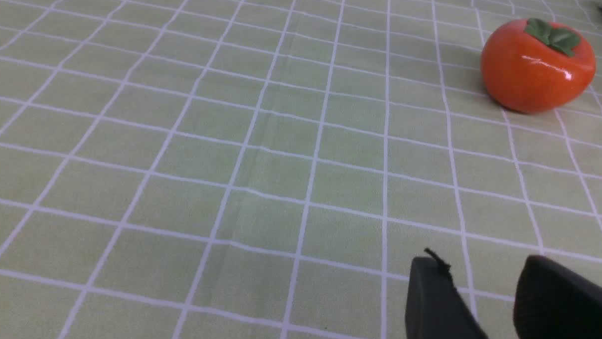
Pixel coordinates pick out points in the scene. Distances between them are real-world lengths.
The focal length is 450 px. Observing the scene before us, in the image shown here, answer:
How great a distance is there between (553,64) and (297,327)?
10.34 inches

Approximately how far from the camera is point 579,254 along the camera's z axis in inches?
10.29

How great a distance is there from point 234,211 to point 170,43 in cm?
17.6

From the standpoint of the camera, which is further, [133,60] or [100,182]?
[133,60]

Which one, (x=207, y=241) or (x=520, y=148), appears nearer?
(x=207, y=241)

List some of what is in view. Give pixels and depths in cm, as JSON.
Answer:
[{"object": "orange persimmon", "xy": [537, 65], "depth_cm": 32.4}]

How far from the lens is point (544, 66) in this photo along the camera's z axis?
0.323 metres

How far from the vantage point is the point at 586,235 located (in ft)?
0.898

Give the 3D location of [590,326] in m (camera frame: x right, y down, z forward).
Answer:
(0.056, 0.031, 0.086)

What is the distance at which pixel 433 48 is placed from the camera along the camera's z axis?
0.417 metres

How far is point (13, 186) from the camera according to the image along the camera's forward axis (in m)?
0.235

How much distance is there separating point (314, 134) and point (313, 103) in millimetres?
35

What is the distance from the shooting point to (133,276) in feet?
0.685

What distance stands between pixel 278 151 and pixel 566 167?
20.6 centimetres

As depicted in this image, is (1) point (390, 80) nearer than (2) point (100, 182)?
No

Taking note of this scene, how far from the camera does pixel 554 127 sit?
352mm

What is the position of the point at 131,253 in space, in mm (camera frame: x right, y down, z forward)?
(-81, 40, 217)

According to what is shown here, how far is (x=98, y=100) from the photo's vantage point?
295mm
